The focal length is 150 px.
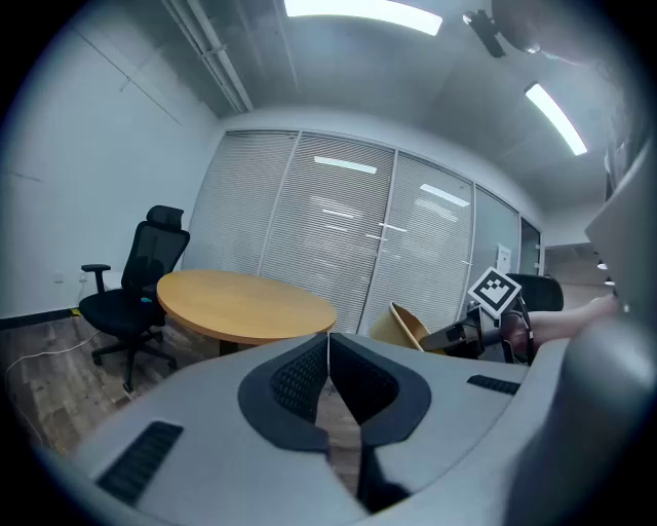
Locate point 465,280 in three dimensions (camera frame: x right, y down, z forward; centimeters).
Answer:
(170.3, 23.9, 157.3)

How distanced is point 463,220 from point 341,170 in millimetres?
1675

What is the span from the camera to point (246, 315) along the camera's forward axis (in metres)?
0.581

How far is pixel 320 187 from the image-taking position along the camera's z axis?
5.362 ft

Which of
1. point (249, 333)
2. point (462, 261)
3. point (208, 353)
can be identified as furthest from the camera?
point (462, 261)

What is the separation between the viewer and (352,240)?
161.7 centimetres

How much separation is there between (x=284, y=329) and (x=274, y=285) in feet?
2.486

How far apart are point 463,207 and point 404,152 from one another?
1.044 meters

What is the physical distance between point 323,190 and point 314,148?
609 millimetres

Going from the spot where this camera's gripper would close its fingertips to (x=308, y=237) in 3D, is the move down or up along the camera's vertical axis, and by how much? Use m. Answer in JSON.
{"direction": "up", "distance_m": 0.310}

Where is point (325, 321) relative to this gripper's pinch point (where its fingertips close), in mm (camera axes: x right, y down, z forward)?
(-27, 247, 647)

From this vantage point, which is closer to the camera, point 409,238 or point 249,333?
point 249,333

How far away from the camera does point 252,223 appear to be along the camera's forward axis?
63.98 inches

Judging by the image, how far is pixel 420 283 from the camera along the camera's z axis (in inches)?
62.50

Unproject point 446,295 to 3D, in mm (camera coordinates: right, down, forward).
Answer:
(1385, 399, 1575)

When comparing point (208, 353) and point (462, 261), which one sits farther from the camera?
point (462, 261)

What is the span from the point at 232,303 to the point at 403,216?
1.763 metres

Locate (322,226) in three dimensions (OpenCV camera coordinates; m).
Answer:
(-0.073, -0.378, 1.623)

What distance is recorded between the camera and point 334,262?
1.613 metres

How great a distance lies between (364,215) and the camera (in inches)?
63.89

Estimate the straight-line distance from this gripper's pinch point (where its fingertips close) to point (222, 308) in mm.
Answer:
663

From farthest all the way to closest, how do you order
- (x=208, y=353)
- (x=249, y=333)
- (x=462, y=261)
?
(x=462, y=261) > (x=208, y=353) > (x=249, y=333)

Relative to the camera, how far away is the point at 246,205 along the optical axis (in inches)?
64.24

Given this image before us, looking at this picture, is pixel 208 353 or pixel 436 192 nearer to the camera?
pixel 208 353

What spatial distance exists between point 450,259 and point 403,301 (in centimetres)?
78.2

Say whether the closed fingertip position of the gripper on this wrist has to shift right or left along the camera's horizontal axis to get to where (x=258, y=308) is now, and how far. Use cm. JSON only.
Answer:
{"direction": "left", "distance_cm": 35.1}

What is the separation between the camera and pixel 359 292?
1.603m
